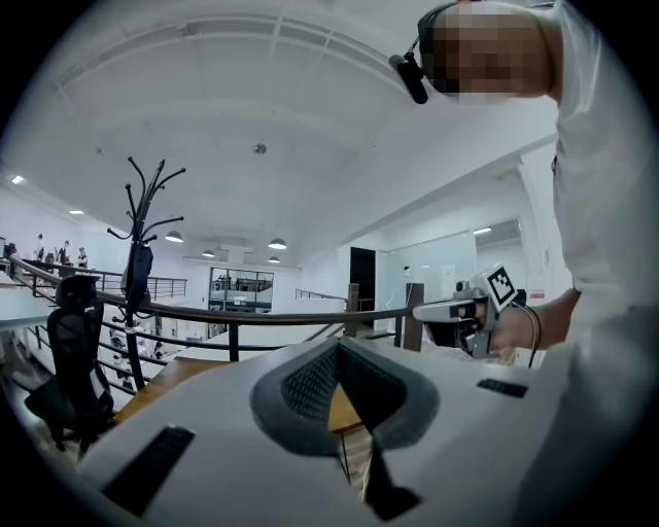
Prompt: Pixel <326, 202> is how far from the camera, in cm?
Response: About 409.4 centimetres.

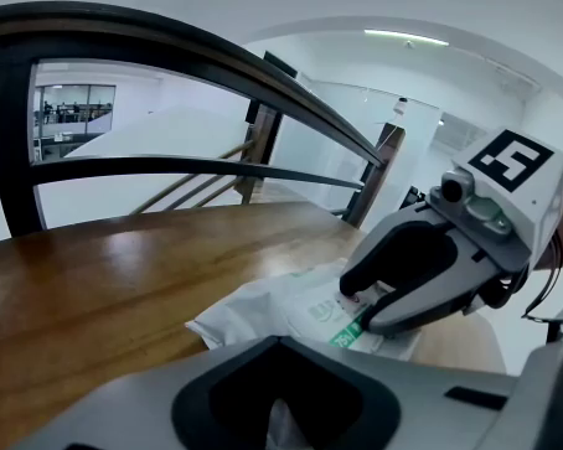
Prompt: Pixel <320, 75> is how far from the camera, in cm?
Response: About 336.9 centimetres.

